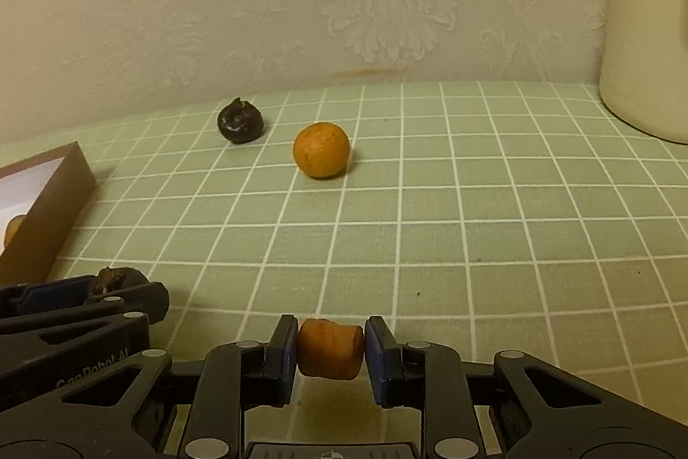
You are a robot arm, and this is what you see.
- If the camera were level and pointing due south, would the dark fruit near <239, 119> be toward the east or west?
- East
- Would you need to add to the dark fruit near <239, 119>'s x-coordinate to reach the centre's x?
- Yes
